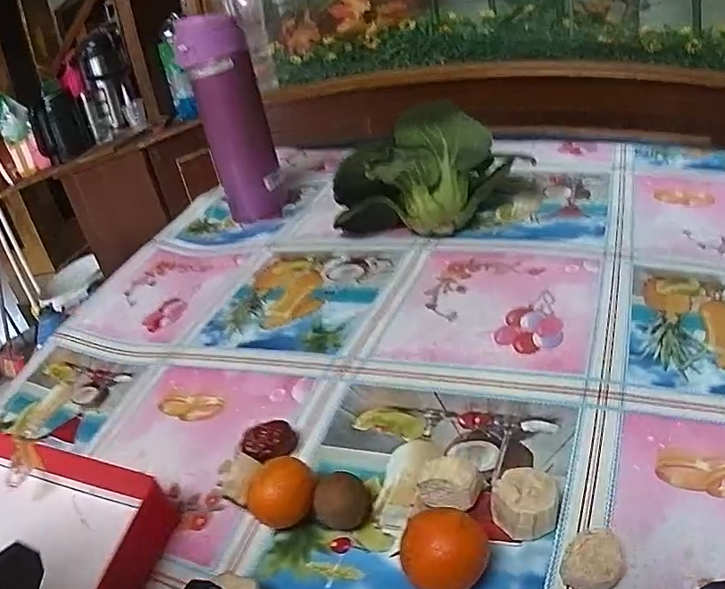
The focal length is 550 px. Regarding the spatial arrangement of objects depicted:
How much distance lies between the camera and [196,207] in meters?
0.593

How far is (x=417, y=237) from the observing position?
43.6 centimetres

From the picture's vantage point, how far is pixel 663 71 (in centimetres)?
99.7

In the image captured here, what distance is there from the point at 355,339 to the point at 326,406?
5.8cm

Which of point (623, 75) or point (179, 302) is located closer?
point (179, 302)

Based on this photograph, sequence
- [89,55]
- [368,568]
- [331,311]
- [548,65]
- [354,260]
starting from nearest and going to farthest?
[368,568]
[331,311]
[354,260]
[548,65]
[89,55]

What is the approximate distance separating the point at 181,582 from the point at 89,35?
6.402 ft

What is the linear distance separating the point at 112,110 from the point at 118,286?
4.749 feet

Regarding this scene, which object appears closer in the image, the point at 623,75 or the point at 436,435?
the point at 436,435

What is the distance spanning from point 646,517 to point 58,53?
2.321 m

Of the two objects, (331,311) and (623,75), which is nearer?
(331,311)

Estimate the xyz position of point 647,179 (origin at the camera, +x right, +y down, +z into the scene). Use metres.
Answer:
(0.244, -0.114, 0.437)

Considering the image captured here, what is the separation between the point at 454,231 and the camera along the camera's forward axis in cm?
43.2

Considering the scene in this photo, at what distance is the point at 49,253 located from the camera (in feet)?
6.393

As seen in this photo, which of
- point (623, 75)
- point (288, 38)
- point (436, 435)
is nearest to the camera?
point (436, 435)

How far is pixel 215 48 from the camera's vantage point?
0.464m

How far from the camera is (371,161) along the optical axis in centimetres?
39.7

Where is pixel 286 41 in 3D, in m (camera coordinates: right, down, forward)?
(-0.223, -0.681, 1.355)

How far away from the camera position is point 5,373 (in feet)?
6.641

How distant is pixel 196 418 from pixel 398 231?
227 mm

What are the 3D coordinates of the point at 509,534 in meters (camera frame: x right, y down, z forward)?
(0.057, 0.094, 0.197)

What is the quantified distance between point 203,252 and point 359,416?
1.007ft

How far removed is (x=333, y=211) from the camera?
52.2 centimetres
